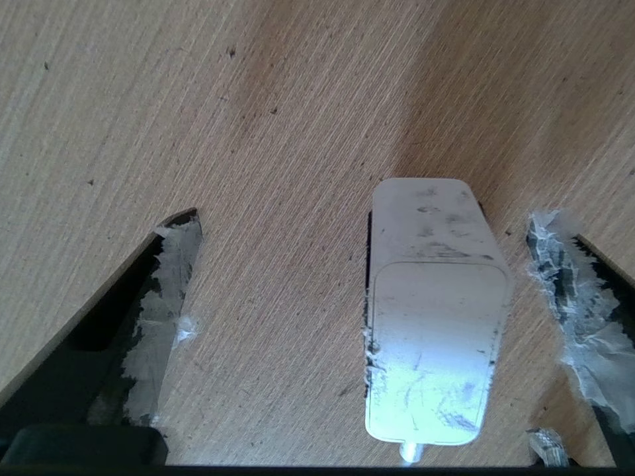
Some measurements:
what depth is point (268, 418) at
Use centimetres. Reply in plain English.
Its depth is about 16.4 centimetres.
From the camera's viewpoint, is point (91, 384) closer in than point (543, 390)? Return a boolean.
true
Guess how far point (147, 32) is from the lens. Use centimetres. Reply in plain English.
Around 14.4 centimetres.
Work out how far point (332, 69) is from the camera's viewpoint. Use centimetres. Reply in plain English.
Point (332, 69) sits about 13.9 centimetres away.
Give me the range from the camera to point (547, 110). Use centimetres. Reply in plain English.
It's 13.2 centimetres away.
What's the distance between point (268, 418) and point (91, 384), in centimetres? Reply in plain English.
I'd say 10.9 centimetres.
